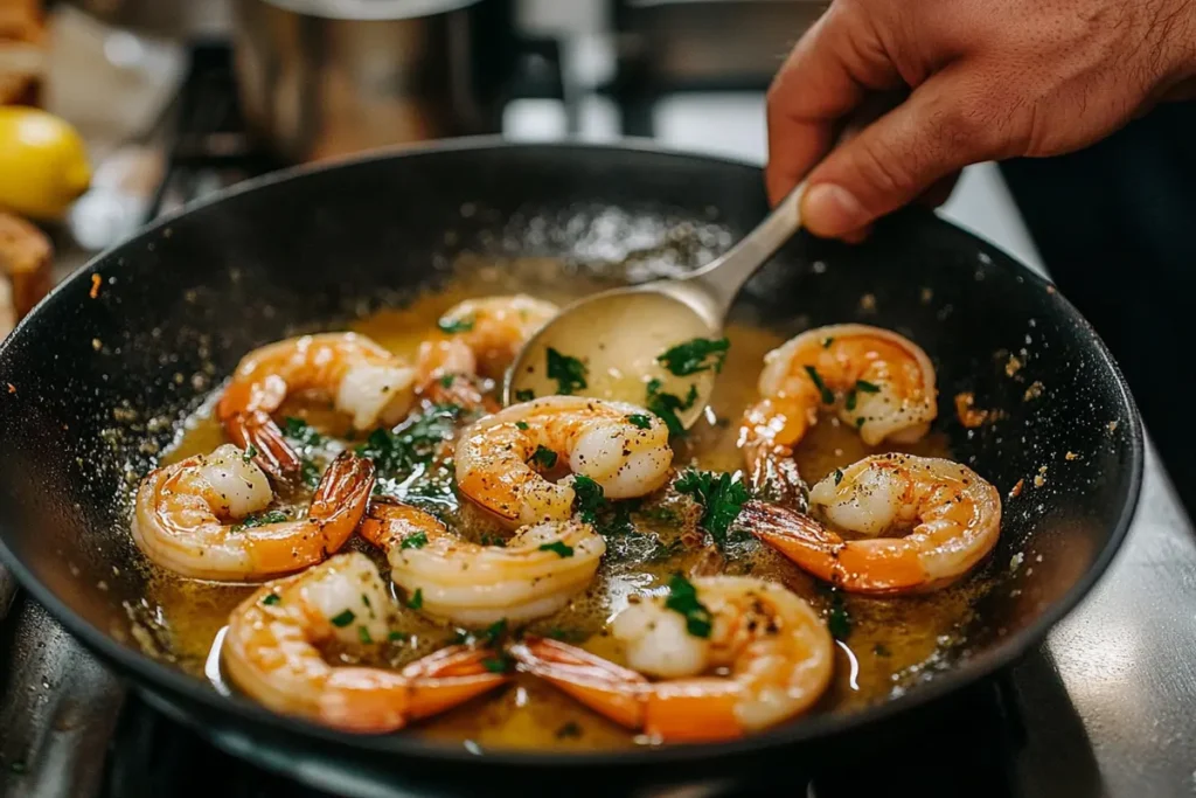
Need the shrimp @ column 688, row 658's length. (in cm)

6.6 cm

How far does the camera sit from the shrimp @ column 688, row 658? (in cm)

39.0 cm

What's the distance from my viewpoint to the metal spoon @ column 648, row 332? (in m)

0.507 m

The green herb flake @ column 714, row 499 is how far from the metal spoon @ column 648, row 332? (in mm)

71 mm

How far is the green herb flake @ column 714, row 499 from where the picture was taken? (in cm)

45.3 cm

